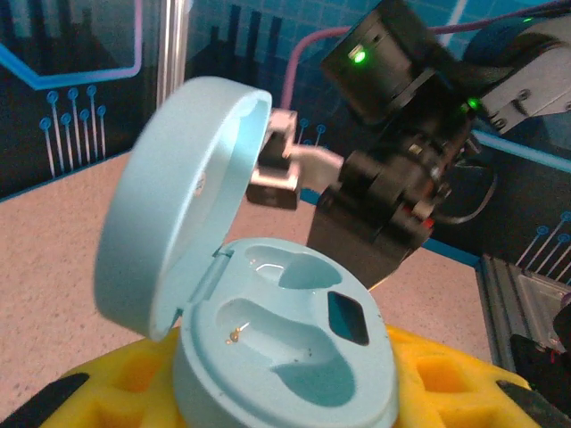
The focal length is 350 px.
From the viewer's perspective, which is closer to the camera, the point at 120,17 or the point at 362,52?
the point at 362,52

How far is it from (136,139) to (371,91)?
0.639 metres

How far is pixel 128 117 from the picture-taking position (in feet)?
2.300

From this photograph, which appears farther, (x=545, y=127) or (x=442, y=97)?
(x=545, y=127)

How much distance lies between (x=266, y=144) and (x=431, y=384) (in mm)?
196

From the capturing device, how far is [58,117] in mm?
558

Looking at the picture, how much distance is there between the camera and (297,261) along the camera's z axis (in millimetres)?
90

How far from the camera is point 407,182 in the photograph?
0.220 meters

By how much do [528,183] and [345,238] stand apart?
550 mm

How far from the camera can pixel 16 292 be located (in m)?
0.376

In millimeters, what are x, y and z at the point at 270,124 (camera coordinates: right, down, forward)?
(-10, -62, 241)

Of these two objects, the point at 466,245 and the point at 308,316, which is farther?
the point at 466,245

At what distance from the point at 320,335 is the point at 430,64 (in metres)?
0.231

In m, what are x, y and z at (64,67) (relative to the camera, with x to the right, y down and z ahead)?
(-0.344, -0.228, 0.535)

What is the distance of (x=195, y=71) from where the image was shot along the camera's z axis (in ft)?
2.403

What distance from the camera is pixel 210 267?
0.254ft

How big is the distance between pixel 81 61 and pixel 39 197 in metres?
0.230

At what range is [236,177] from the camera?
0.292ft

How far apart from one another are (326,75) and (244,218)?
37.7cm

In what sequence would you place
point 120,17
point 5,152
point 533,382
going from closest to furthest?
point 533,382
point 5,152
point 120,17

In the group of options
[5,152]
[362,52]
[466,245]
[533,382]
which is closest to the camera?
[362,52]

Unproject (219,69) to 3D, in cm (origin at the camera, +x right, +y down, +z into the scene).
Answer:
(-13.5, -29.7, 71.1)

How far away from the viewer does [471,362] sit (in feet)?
0.214
